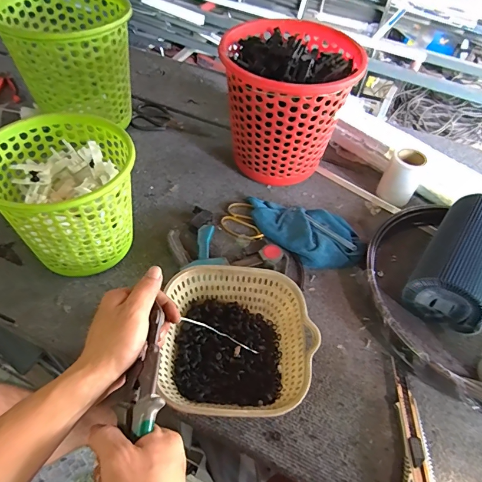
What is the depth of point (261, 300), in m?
0.45
